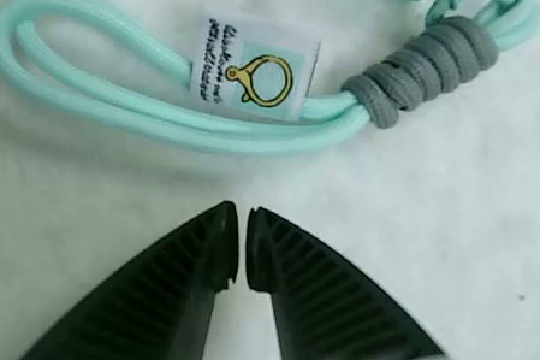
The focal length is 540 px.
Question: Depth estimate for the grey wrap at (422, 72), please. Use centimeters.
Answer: 14.2 cm

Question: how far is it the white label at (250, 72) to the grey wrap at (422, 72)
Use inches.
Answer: 1.8 in

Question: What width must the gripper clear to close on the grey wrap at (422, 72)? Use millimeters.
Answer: 17 mm

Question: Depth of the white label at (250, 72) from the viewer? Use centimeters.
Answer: 14.4 cm

